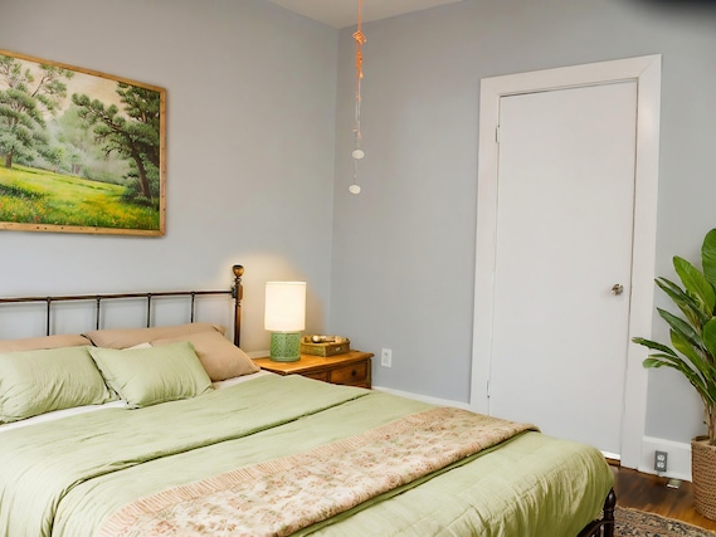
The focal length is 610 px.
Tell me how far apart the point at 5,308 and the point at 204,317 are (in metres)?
1.15

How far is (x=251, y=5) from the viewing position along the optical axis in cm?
400

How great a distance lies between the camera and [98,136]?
10.6ft

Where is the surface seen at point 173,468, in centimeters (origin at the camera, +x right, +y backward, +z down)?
(-56, -186, 61)

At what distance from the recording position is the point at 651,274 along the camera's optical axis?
334cm

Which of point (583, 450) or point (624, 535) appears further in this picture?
point (624, 535)

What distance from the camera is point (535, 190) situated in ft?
12.3

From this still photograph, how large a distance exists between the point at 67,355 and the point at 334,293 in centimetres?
234

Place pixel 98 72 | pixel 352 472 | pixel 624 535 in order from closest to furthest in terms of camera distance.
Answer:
pixel 352 472, pixel 624 535, pixel 98 72

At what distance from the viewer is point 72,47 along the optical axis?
10.2 feet

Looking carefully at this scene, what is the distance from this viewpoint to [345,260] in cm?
462

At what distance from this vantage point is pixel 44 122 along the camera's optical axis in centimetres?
300

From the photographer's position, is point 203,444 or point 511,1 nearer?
point 203,444

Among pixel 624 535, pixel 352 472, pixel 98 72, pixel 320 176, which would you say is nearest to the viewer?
pixel 352 472

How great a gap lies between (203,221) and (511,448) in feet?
7.78

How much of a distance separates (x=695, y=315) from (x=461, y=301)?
4.69 ft

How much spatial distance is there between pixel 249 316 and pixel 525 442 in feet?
7.61

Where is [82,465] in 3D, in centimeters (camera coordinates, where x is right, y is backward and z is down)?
(-83, -185, 60)

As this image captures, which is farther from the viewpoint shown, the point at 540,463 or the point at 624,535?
the point at 624,535

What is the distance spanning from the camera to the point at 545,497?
190 cm

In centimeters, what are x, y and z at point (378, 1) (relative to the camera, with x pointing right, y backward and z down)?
(13, -408, -178)

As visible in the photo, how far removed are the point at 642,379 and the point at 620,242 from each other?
0.77 meters

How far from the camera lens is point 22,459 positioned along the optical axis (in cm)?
194
